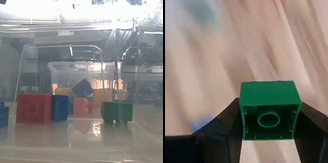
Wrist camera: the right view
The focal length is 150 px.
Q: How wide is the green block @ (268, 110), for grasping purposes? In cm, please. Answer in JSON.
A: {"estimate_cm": 3.2}
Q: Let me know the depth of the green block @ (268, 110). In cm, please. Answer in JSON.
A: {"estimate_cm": 8.4}
